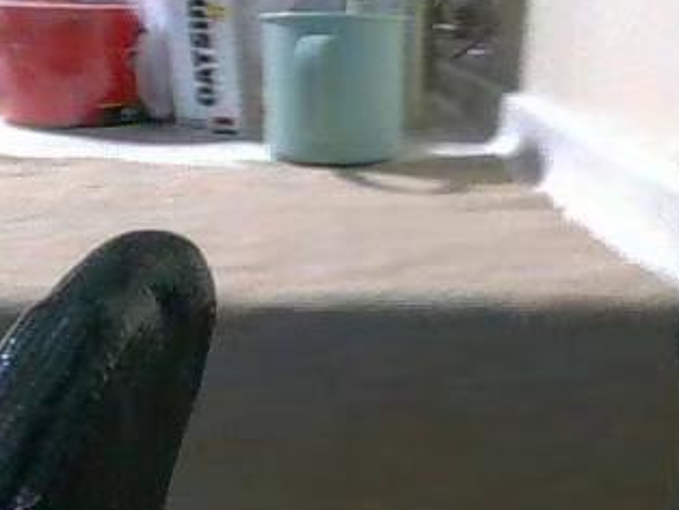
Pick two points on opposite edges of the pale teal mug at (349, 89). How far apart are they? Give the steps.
Actual span ≈ 7.3 cm
Edge pixels: (264, 89), (403, 89)
Span in the image = 403 − 264 = 139 px
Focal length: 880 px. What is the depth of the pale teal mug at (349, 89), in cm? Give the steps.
Depth = focal length × actual span ÷ span in the image = 880 × 7.3 ÷ 139 = 46.2 cm
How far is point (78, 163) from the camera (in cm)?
45.9
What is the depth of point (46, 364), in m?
0.07
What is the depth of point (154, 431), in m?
0.08
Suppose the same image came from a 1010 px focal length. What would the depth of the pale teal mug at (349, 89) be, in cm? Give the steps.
Depth = focal length × actual span ÷ span in the image = 1010 × 7.3 ÷ 139 = 53.0 cm
